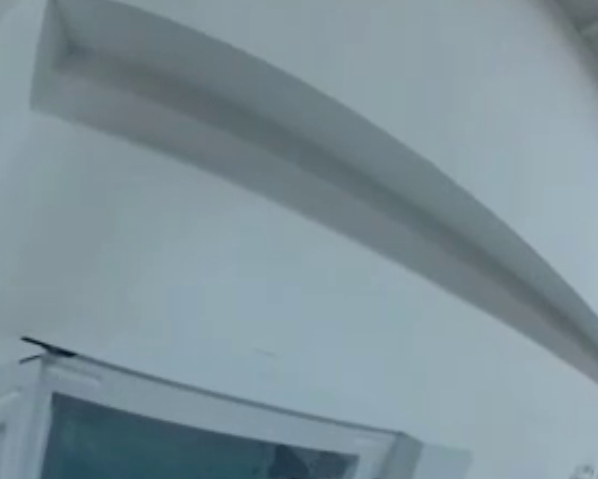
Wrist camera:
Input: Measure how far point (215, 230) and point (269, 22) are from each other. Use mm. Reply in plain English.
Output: roughly 378 mm
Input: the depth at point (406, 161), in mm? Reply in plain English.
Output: 657 mm.
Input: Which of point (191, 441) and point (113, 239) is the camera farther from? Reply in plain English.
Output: I'd go with point (113, 239).
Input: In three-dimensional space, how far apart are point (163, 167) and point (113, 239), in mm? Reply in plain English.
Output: I get 156 mm.
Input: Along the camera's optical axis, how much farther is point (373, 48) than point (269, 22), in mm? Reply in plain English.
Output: Close to 83 mm.
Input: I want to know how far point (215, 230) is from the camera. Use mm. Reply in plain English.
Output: Somewhere near 599 mm.
